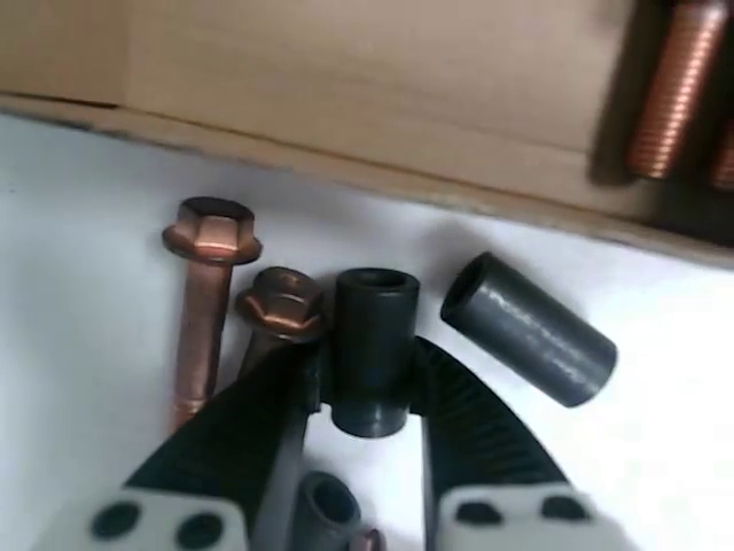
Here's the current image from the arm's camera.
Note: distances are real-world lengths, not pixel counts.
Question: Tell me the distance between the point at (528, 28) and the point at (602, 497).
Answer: About 10.8 cm

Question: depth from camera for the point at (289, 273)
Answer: About 11.4 cm

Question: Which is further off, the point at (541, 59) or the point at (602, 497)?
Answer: The point at (602, 497)

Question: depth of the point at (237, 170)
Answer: About 11.0 cm

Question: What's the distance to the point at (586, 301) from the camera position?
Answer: About 11.3 cm

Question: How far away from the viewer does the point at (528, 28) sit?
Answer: About 10.0 cm

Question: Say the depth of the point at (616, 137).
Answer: About 10.5 cm

